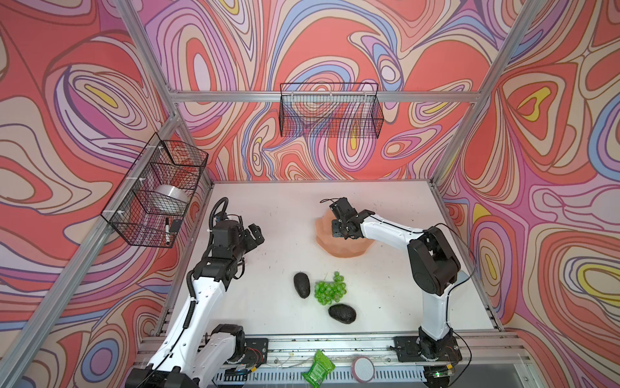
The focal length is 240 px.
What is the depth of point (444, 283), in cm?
52.6
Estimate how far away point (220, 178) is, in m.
1.258
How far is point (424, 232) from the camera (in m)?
0.560
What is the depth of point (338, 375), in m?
0.712
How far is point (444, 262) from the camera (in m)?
0.541
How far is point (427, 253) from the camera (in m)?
0.523
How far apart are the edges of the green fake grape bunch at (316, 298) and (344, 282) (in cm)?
11.4
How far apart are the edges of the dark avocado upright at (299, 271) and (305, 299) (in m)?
0.096
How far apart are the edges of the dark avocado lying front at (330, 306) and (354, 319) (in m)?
0.088
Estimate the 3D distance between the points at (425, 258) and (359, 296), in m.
0.422
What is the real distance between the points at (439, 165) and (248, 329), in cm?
117.5
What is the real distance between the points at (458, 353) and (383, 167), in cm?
81.8
